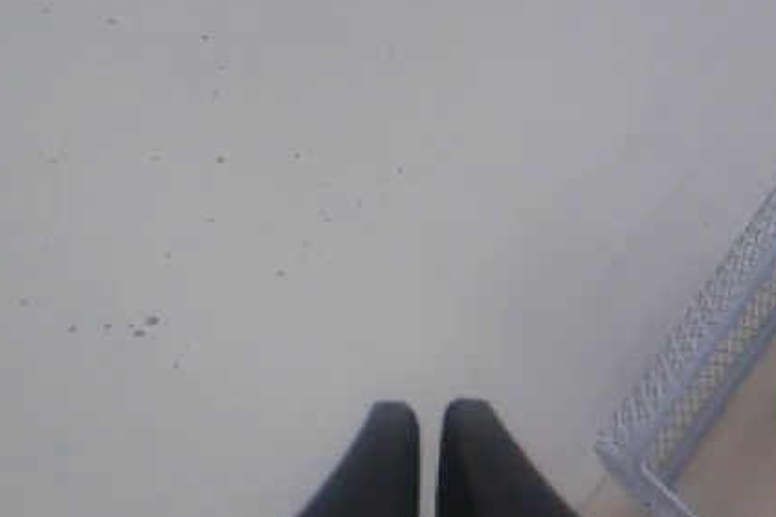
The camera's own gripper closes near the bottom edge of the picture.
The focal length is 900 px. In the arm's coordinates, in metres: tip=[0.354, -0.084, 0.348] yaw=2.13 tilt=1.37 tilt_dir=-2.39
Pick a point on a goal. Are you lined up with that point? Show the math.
Goal: pixel (661, 420)
Where the gripper would land if lowered vertically: below the picture
Offset right in the picture: about -0.077 m
Offset up in the picture: about 0.251 m
Picture right, in the arm's axes = (cos(yaw), sin(yaw)) = (cos(2.13), sin(2.13)) = (-0.531, 0.848)
Picture up, in the arm's axes = (-sin(yaw), cos(yaw)) = (-0.848, -0.531)
Move = offset right * picture right + offset up * picture up = -0.077 * (-0.531, 0.848) + 0.251 * (-0.848, -0.531) = (-0.172, -0.199) m
New position = tip + move = (0.354, -0.084) + (-0.172, -0.199) = (0.182, -0.283) m
Distance to move = sqrt((-0.172)^2 + (-0.199)^2) = 0.263 m
Lined up (within 0.02 m)? 0.263 >= 0.02, so no
